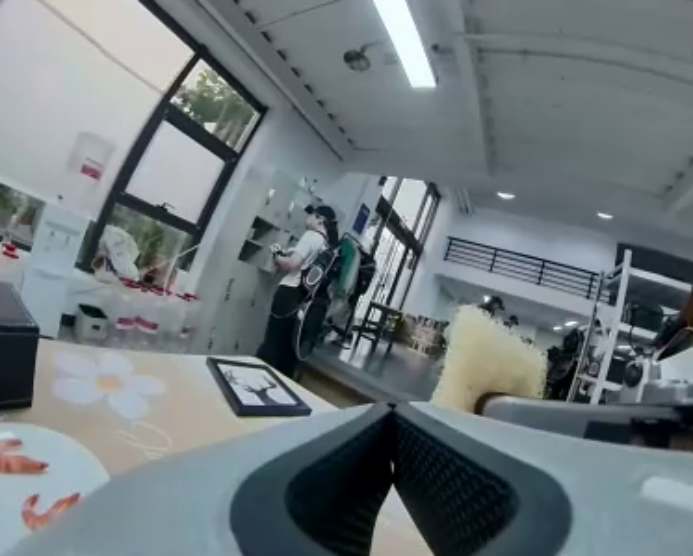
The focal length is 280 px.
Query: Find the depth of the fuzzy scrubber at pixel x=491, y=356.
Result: 0.4 feet
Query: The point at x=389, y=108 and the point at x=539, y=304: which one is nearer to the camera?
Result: the point at x=389, y=108
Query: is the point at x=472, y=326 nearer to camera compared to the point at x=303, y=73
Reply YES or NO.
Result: YES
